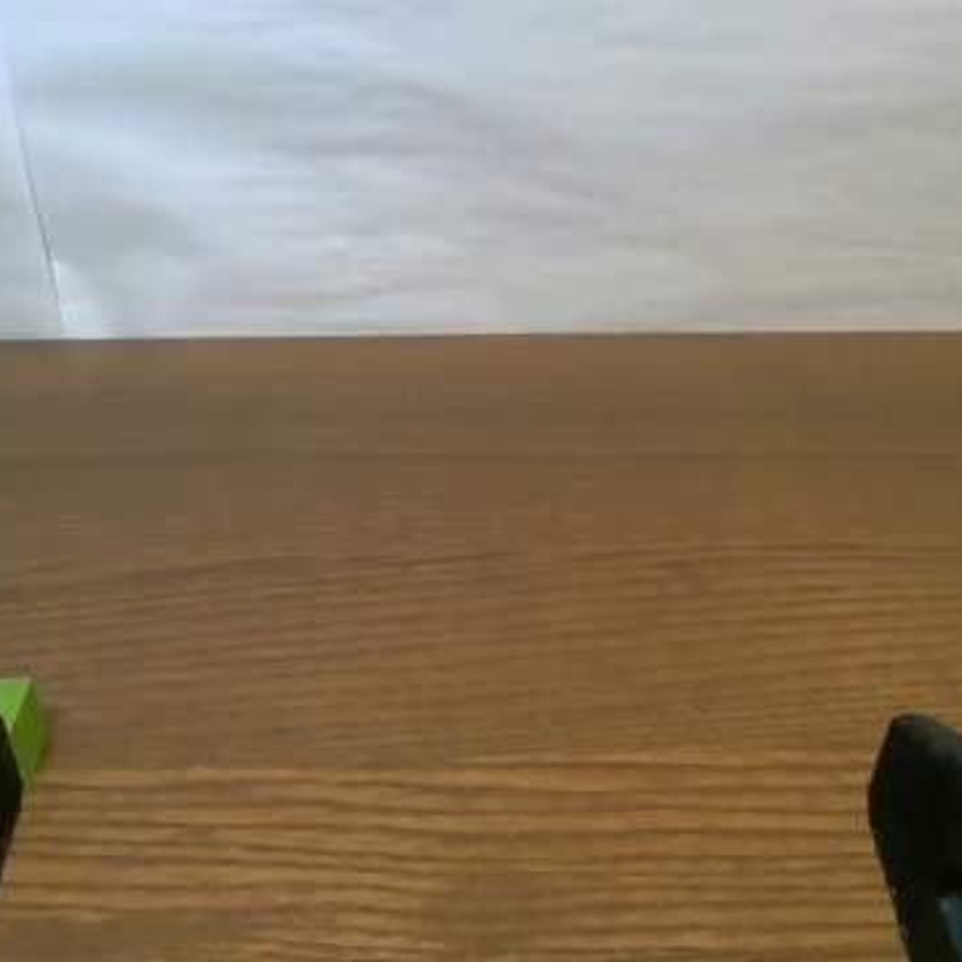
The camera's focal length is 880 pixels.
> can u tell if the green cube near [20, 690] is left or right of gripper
left
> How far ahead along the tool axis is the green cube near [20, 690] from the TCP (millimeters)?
about 136 millimeters
